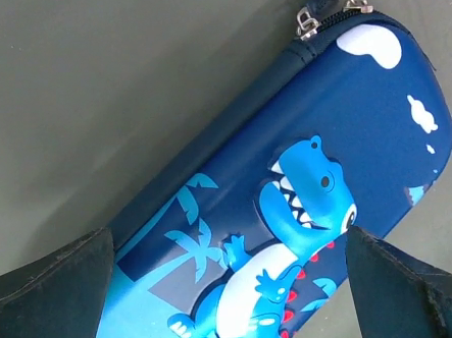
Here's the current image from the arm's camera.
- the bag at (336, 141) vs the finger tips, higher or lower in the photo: higher
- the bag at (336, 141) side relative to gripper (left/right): right
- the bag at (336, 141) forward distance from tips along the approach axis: 3.5 cm
